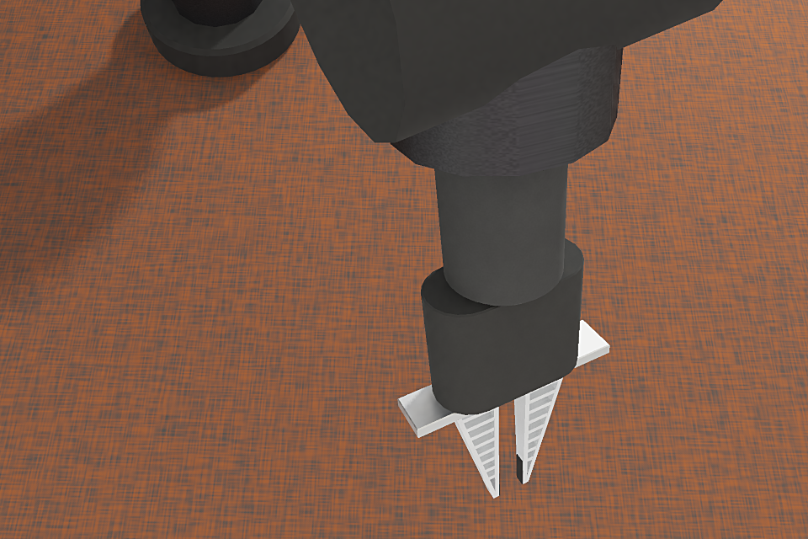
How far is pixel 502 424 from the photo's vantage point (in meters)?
0.508

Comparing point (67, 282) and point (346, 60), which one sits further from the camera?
point (67, 282)

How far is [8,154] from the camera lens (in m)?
0.596

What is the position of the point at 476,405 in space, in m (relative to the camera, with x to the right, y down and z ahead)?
(0.033, 0.061, 0.314)

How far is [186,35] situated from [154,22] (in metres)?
0.033

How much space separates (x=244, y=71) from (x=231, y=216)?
0.475ft

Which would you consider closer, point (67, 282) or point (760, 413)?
point (760, 413)

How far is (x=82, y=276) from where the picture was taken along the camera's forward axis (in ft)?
1.806

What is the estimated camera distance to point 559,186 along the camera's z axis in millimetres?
256

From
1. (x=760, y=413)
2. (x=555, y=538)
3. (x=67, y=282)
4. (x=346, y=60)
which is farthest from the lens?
(x=67, y=282)

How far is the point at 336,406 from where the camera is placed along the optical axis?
51.1 centimetres

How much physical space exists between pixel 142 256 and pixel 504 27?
1.472 ft

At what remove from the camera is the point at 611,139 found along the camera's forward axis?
61.4cm

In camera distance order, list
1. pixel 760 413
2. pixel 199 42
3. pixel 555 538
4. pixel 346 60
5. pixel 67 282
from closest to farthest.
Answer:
pixel 346 60 → pixel 555 538 → pixel 760 413 → pixel 67 282 → pixel 199 42

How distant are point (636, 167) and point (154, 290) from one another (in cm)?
41.1

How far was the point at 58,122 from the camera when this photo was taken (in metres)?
0.611

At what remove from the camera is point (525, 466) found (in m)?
0.385

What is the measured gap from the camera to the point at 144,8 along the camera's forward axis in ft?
2.038

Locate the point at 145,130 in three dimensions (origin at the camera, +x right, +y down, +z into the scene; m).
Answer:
(-0.224, -0.121, 0.609)

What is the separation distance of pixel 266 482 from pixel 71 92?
1.280ft

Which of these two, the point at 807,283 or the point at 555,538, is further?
the point at 807,283

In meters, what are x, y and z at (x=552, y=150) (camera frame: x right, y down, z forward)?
(0.047, -0.038, 0.222)

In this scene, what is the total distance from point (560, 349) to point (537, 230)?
0.261 ft
